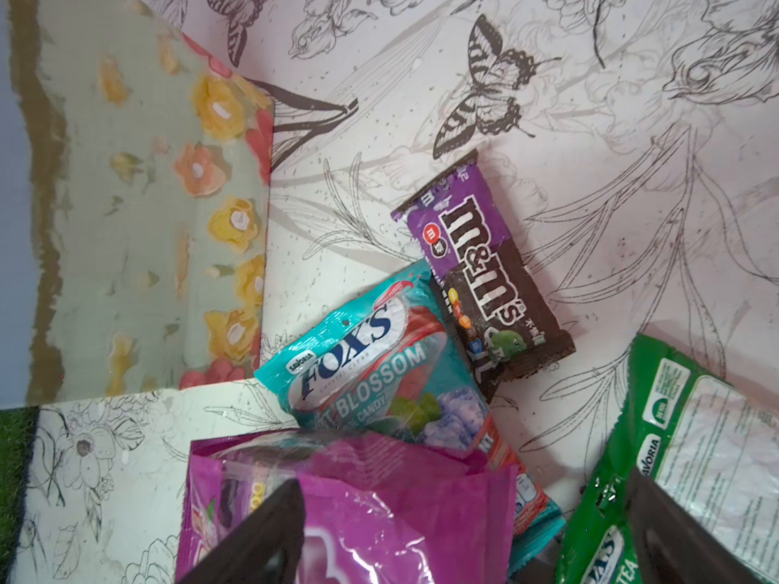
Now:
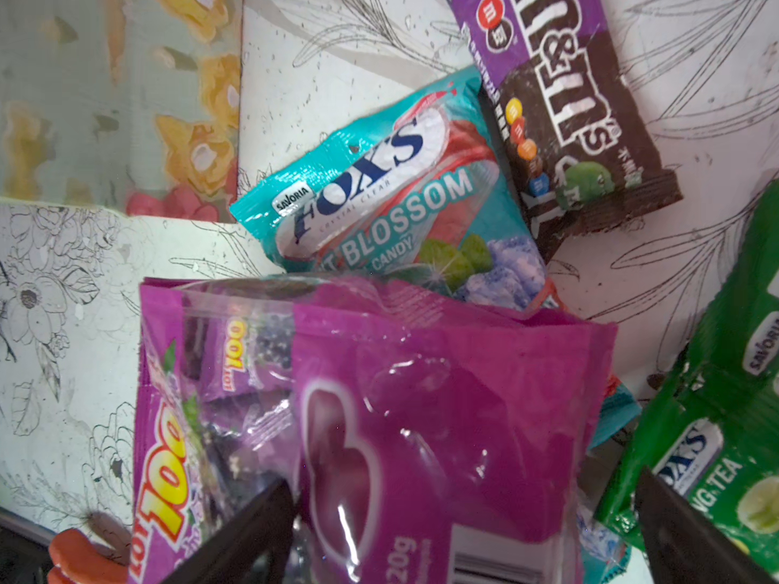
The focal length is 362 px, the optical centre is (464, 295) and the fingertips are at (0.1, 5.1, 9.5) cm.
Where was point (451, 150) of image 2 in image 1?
[410, 329]
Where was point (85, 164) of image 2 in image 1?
[156, 361]
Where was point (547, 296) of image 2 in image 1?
[484, 434]
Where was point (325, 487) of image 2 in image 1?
out of view
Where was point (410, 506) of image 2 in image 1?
out of view
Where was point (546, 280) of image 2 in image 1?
[484, 420]
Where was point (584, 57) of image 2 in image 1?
[496, 258]
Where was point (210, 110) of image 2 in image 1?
[242, 298]
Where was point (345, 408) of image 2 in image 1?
[327, 547]
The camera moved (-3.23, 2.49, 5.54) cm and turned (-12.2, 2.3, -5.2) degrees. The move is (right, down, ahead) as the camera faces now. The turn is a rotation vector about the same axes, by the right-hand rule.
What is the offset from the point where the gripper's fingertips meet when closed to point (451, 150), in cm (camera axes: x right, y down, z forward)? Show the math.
Match in image 1: (410, 329)
Lens distortion: small, but non-square pixels can throw off triangulation
Depth ~ 14.0 cm
Right of the camera ~ -0.5 cm
Down from the camera ~ -5.2 cm
Offset = (right, down, depth) - fingertips = (-0.5, -5.2, 14.0) - (0.1, 5.1, 9.5) = (-0.6, -10.3, 4.5) cm
Would closing now pinch that exact spot? no
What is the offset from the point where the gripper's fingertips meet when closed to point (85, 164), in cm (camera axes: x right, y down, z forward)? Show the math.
Match in image 1: (156, 361)
Lens distortion: small, but non-square pixels can throw off triangulation
Depth ~ 14.8 cm
Right of the camera ~ -15.5 cm
Down from the camera ~ -5.0 cm
Offset = (right, down, depth) - fingertips = (-15.5, -5.0, 14.8) - (0.1, 5.1, 9.5) = (-15.6, -10.1, 5.3) cm
Would closing now pinch that exact spot? no
